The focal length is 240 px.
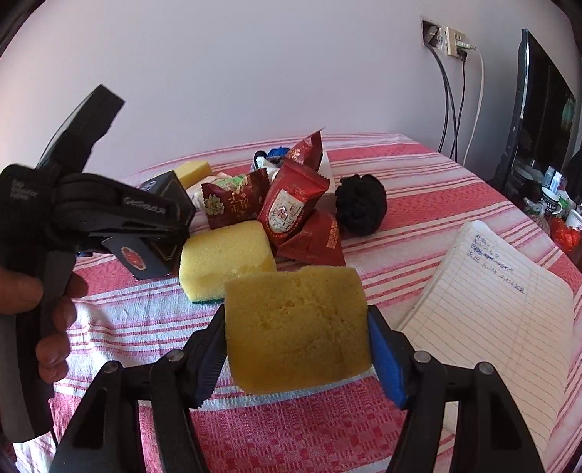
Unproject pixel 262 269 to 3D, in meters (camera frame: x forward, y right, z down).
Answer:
(0.157, -0.019, 0.022)

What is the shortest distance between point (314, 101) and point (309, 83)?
0.124 feet

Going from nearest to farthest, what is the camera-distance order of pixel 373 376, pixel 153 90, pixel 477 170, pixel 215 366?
pixel 215 366 → pixel 373 376 → pixel 153 90 → pixel 477 170

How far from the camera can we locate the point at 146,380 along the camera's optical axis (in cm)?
6.1

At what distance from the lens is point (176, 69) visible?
0.942 feet

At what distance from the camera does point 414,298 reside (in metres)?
0.15

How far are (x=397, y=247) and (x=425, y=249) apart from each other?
2.7cm

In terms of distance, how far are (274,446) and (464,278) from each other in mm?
181

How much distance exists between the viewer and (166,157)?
14.77 inches

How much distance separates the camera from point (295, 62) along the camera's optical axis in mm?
338

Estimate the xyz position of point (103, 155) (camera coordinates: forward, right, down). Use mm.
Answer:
(319, -352, -157)

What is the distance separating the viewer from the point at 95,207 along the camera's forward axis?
93 mm

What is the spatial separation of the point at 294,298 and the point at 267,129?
378 millimetres

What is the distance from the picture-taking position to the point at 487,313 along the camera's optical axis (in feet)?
0.41

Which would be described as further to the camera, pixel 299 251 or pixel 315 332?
pixel 299 251

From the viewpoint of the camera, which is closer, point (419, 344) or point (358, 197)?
point (419, 344)

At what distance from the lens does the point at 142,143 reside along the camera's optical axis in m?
0.34

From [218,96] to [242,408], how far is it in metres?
0.42

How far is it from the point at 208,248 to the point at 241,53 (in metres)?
0.35

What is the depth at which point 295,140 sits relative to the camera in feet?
1.36

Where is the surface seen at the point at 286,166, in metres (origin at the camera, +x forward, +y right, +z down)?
(0.200, -0.004, -0.061)

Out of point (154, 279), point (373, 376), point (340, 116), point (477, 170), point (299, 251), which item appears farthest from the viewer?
point (477, 170)

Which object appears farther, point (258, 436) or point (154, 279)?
point (154, 279)
